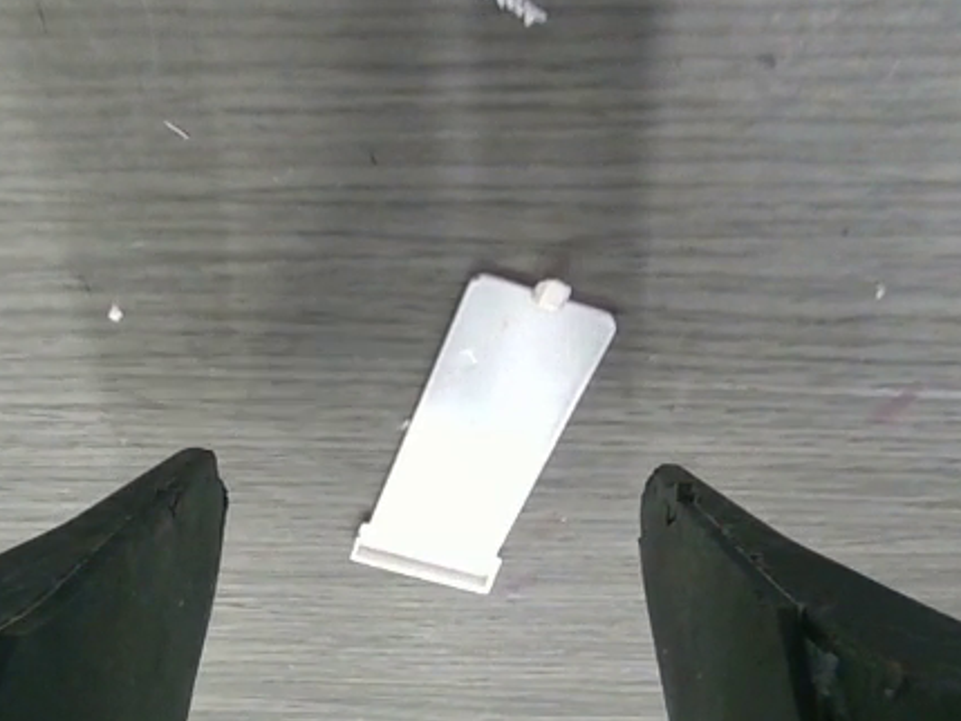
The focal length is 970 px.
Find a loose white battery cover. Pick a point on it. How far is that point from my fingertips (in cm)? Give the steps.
Where the fingertips would meet: pixel (427, 485), depth ≈ 14.9 cm
Loose white battery cover: pixel (489, 426), depth ≈ 16.2 cm
Forward = object depth − fingertip depth = 16.2 − 14.9 = 1.3 cm
Right of the fingertips ≈ 1.0 cm
Down from the fingertips ≈ -0.8 cm
Total distance = √(forward² + right² + down²) = √(1.3² + 1.0² + (-0.8)²) = 1.8 cm
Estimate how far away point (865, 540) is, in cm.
17.5
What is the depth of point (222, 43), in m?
0.127
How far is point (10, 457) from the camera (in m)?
0.170
